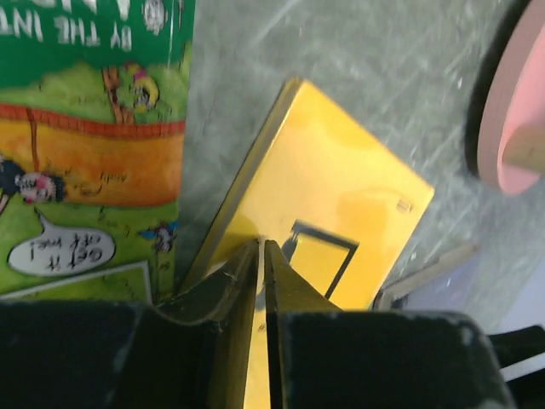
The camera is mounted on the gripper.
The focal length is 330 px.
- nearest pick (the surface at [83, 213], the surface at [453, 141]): The surface at [83, 213]
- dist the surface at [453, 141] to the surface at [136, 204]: 23.7 cm
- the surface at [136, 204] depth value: 9.9 cm
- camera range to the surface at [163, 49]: 8.9 cm
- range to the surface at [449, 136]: 24.3 cm
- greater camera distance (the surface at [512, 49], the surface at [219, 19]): The surface at [512, 49]
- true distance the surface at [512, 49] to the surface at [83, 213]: 26.0 cm
